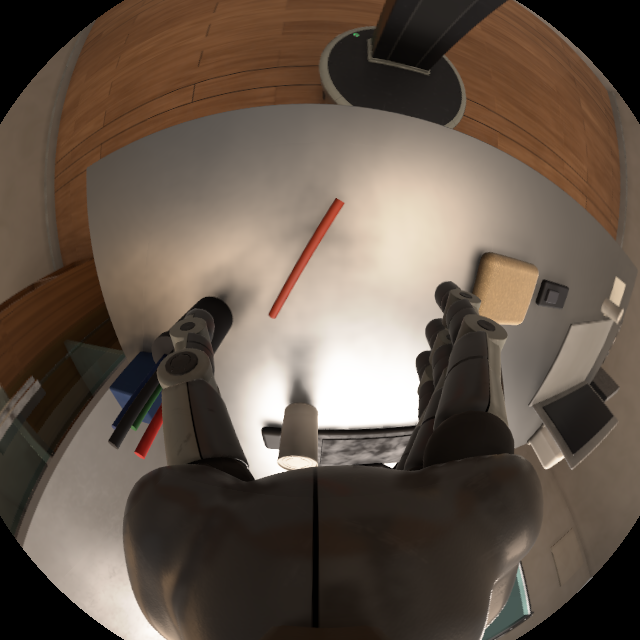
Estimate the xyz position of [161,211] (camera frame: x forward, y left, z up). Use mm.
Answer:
(269, 252, 173)

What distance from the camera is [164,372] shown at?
0.087 meters

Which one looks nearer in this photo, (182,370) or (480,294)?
(182,370)

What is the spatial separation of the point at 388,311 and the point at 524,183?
0.363 m

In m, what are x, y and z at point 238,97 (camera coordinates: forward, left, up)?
(0.651, 0.389, 1.061)

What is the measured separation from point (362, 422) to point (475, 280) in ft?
1.292

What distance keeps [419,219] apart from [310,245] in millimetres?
163

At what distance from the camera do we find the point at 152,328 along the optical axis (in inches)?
14.68

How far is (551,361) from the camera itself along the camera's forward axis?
1.415 feet

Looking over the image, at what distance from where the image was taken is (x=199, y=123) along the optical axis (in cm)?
20.7

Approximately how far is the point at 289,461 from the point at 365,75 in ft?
3.818

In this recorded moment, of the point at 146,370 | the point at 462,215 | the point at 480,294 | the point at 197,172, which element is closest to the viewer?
the point at 197,172

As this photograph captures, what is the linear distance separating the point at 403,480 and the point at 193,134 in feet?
1.327

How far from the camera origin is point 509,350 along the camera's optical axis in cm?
40.1

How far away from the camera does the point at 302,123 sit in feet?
0.723

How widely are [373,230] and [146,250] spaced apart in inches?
14.77

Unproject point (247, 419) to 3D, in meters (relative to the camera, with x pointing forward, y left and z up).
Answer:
(0.495, 0.176, -0.242)

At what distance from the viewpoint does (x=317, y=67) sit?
0.581 meters

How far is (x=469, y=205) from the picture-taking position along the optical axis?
26.5cm

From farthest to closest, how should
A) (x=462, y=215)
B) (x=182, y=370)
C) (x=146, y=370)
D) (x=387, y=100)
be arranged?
(x=387, y=100), (x=146, y=370), (x=462, y=215), (x=182, y=370)

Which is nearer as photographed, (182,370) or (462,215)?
(182,370)

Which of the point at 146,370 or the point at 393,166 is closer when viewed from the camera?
the point at 393,166

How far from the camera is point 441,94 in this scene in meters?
0.459
